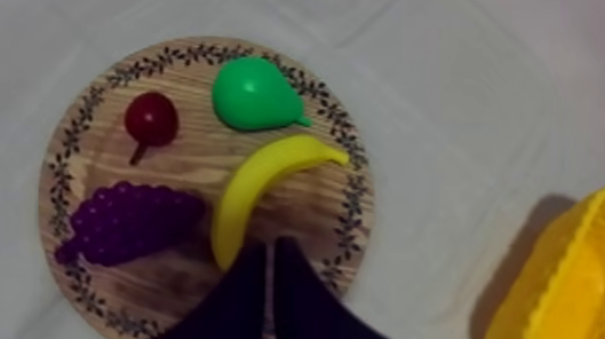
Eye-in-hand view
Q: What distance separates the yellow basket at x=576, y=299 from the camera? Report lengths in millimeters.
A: 411
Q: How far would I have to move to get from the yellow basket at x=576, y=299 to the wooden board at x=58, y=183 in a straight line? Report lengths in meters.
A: 0.546
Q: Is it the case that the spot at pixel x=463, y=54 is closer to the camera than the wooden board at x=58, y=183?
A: No.
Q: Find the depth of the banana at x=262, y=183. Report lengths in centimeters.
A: 36.0
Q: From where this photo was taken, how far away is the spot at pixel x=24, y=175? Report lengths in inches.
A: 14.3
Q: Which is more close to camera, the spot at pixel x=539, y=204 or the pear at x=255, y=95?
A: pear at x=255, y=95
